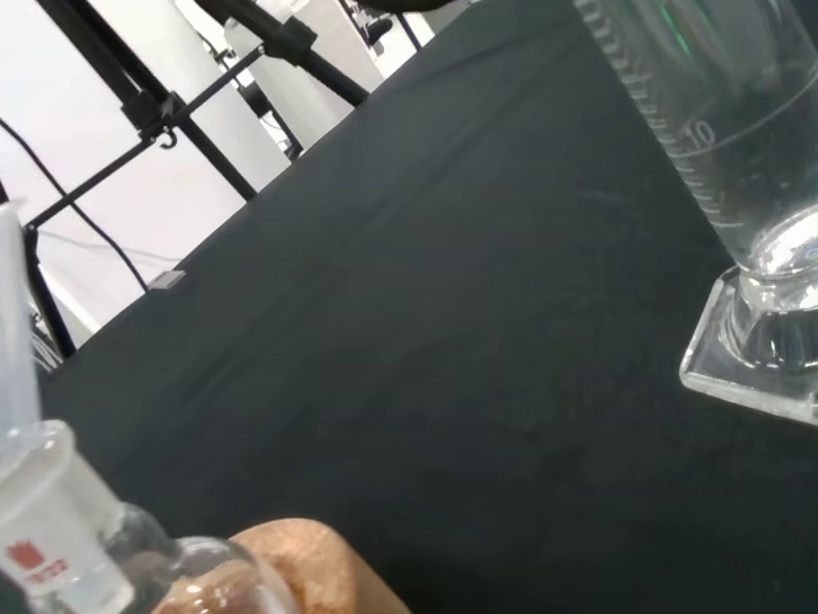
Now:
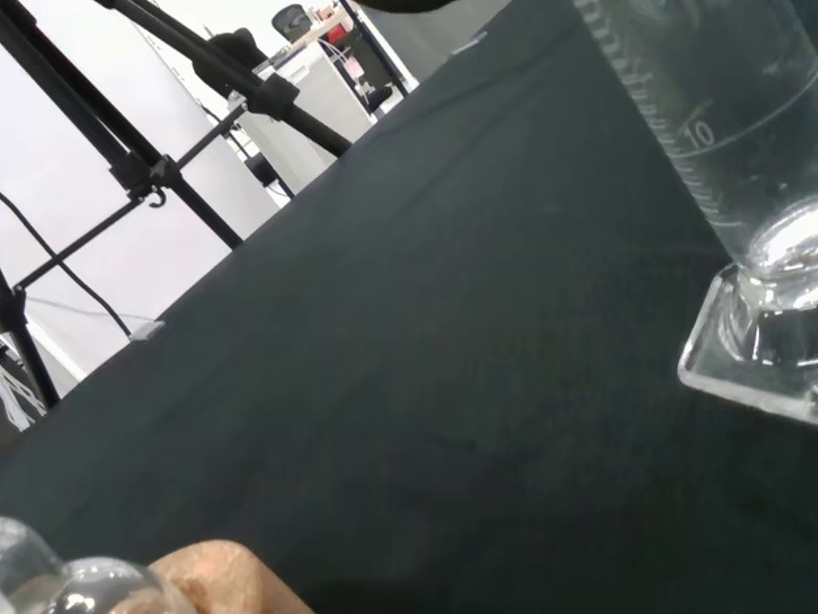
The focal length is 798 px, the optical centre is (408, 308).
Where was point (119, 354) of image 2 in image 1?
[138, 303]
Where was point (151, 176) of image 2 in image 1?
[162, 116]
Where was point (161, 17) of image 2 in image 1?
out of view
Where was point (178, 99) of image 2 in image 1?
[176, 26]
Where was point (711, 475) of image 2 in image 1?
[773, 484]
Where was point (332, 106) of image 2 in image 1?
[331, 39]
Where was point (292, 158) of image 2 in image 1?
[292, 95]
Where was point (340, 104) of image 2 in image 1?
[339, 36]
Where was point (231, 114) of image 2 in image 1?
[246, 56]
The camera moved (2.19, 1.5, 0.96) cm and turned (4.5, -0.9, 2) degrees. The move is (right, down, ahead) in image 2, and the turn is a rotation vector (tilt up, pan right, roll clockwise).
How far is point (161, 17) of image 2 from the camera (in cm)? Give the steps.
Same point in image 1: out of view, so can't triangulate
Estimated depth ≈ 72.3 cm
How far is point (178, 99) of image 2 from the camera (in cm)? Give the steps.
Same point in image 1: (176, 26)
Lens distortion: small
With the camera's turn undone = (176, 26) rotated by (-4.5, 0.9, -2) degrees = (186, 104)
Disparity in x = 186 − 178 = 8 px, too small to triangulate
Estimated depth ≈ 232.2 cm
